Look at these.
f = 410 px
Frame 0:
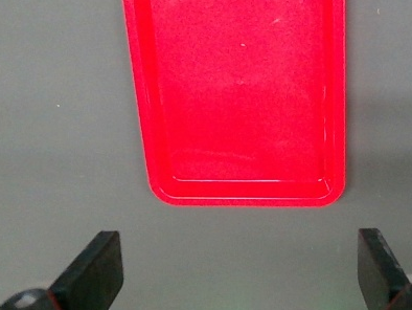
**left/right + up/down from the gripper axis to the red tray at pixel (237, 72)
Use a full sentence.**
For the TCP to aim directly at the red tray at pixel (237, 72), the required in-plane correction is 2.8 centimeters left and 6.9 centimeters up.

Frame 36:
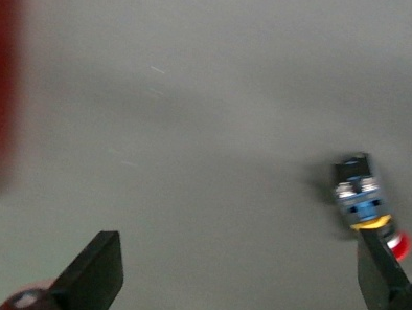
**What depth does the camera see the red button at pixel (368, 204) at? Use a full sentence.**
The photo places the red button at pixel (368, 204) at a depth of 28.5 centimeters.

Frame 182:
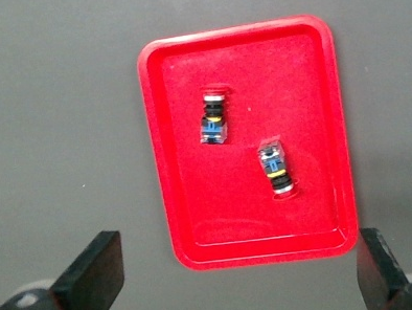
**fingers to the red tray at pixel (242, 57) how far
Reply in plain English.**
Straight-line range from the fingertips to the red tray at pixel (242, 57): 42.1 centimeters.

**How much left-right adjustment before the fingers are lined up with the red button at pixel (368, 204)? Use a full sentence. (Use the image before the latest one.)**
Measured sideways from the fingers, the position of the red button at pixel (368, 204) is 8.2 centimeters right.

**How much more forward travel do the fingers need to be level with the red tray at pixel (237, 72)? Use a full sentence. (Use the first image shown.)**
The red tray at pixel (237, 72) lies ahead of the gripper tips, along the gripper axis, by 36.8 centimeters.

